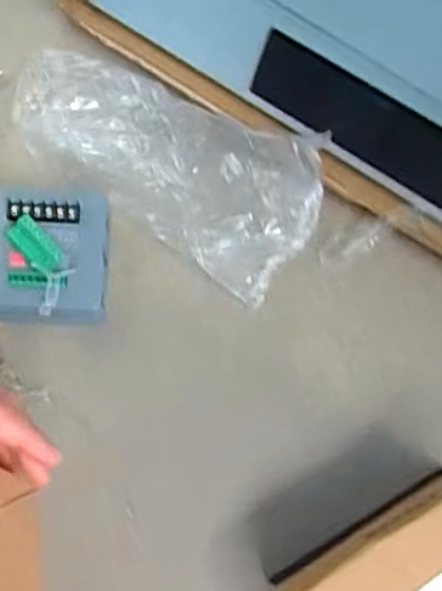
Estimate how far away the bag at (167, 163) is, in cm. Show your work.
Opposite edges: (39, 53), (307, 243)
Physical size ≈ 26.3 cm
Size in the image = √((307 − 39)² + (243 − 53)²) = 329 px
Focal length ≈ 680 px
Distance = focal length × physical size ÷ size in the image = 680 × 26.3 ÷ 329 = 54.4 cm
